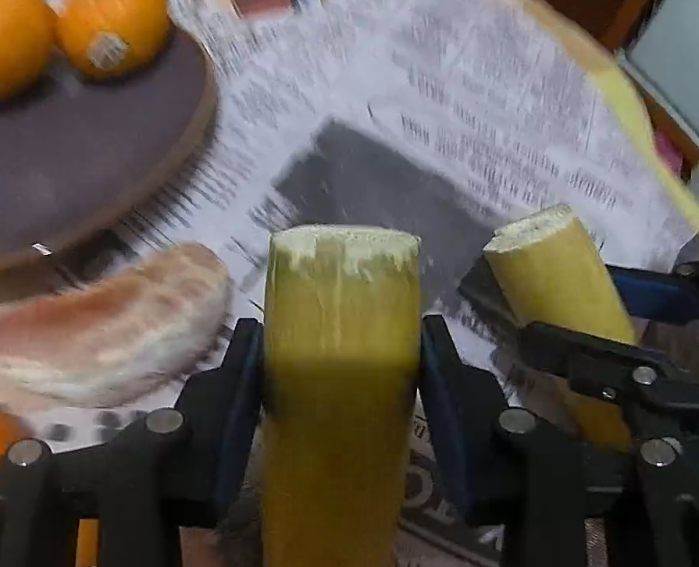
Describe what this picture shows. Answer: A black gripper holds a yellow-green, flat-ended piece above a table covered in newspaper, with a peeled citrus segment, a dark plate and orange fruit nearby.
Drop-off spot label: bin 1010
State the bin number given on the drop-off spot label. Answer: The drop-off spot label gives bin 1010.
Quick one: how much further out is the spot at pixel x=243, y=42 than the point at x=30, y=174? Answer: 4.9 cm
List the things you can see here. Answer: There are two yellow-green cut pieces, black gripper jaws, a peeled citrus segment, orange fruits, a dark plate and printed newspaper.
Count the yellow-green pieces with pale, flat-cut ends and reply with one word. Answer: Two
